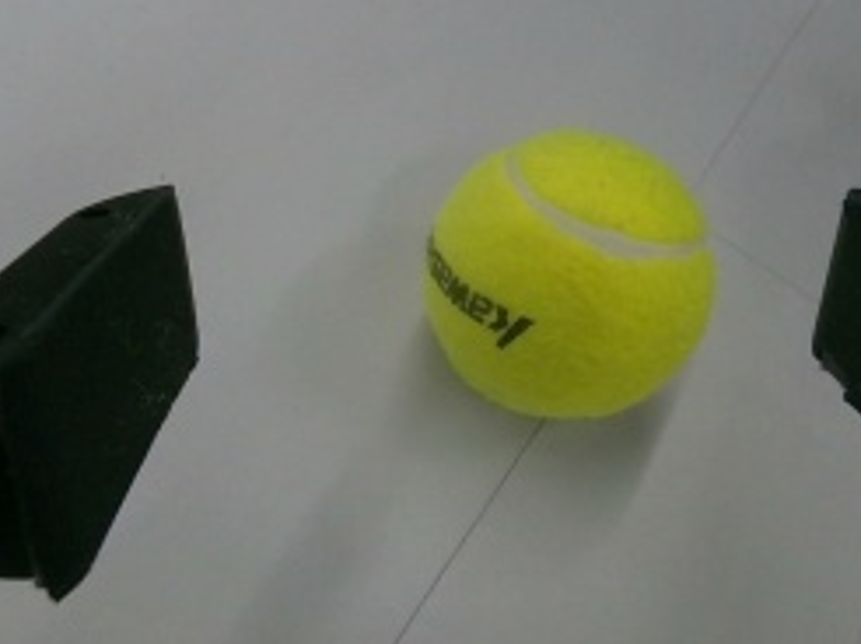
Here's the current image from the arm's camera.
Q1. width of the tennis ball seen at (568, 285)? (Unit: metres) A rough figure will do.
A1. 0.06 metres

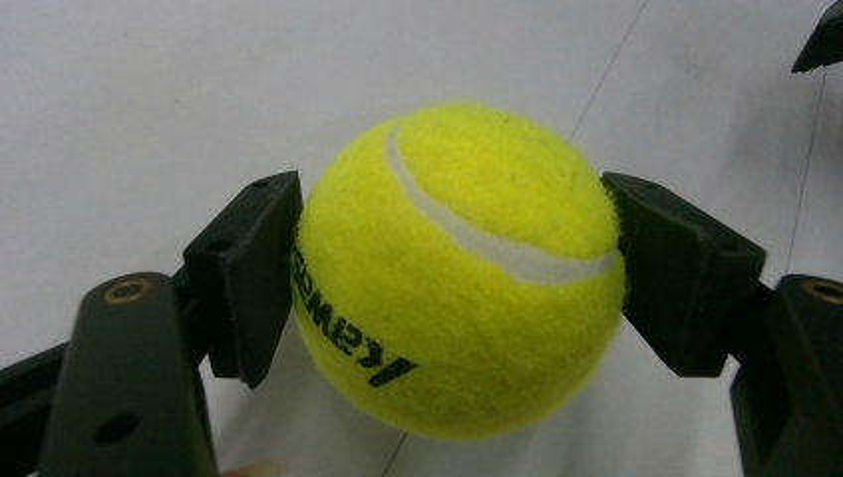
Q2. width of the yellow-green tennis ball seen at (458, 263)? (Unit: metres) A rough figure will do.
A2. 0.06 metres

